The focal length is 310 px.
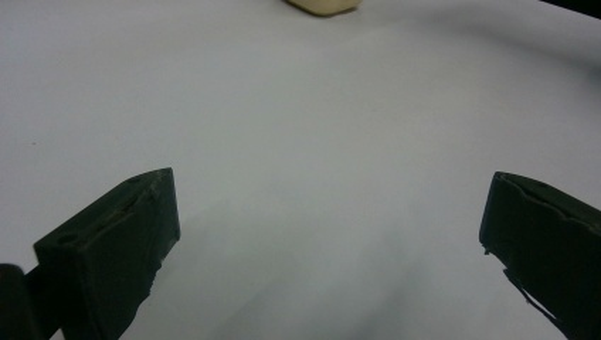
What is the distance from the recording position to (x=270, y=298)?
128mm

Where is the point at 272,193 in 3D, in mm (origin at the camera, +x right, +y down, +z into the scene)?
(-15, 12, 165)

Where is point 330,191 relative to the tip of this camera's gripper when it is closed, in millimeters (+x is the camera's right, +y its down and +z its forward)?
(7, 5, 57)

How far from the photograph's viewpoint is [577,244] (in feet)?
0.207

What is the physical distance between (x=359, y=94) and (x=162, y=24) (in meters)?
0.196

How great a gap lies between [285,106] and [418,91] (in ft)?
0.380

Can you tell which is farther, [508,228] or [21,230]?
[21,230]

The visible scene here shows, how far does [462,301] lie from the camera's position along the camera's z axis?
13.7 centimetres

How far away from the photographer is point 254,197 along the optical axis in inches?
6.37

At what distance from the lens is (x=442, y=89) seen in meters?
0.259

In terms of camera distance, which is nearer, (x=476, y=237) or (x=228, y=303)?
(x=228, y=303)

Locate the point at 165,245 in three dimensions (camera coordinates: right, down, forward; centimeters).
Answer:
(-3.5, 1.9, 7.9)

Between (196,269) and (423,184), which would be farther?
(423,184)

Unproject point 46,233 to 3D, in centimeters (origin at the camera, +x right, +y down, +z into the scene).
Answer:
(-11.3, 2.8, 13.5)

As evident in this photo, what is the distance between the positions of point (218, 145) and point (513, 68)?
0.300 m

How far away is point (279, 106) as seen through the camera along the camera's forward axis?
0.218 metres

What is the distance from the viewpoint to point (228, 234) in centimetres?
14.6

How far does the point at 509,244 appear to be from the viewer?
0.258 feet

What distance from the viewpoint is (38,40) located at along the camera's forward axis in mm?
242

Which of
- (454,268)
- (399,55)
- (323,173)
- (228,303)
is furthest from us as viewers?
(399,55)

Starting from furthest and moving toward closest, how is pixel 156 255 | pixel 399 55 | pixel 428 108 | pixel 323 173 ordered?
pixel 399 55, pixel 428 108, pixel 323 173, pixel 156 255

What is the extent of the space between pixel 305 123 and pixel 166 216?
0.462ft

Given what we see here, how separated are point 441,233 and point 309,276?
7.5 centimetres

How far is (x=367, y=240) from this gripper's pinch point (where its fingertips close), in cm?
5.3

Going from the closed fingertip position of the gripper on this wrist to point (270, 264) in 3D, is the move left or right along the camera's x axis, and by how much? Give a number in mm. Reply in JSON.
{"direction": "left", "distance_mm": 23}

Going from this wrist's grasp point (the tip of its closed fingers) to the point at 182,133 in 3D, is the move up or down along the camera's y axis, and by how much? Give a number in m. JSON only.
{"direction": "up", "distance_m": 0.030}

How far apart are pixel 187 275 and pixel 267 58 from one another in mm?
193
